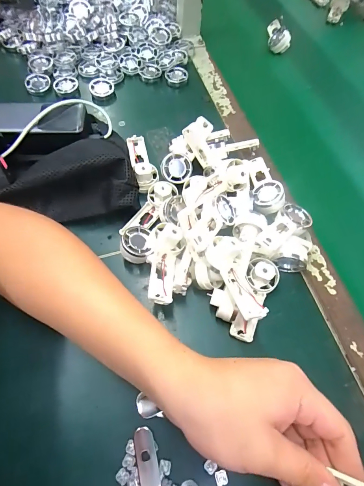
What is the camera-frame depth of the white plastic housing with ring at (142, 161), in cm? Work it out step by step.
Opposite edges: (132, 136), (148, 189)
Real size parallel to the image plane ≈ 7.9 cm
Size in pixels = √((148 - 132)² + (189 - 136)²) = 55 px
Focal length ≈ 290 px
Depth = focal length · real size / size in pixels = 290 · 7.9 / 55 = 41.7 cm
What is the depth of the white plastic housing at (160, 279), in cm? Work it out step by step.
Opposite edges: (163, 253), (159, 304)
Real size parallel to the image plane ≈ 5.4 cm
Size in pixels = √((163 - 159)² + (304 - 253)²) = 51 px
Depth = focal length · real size / size in pixels = 290 · 5.4 / 51 = 30.7 cm
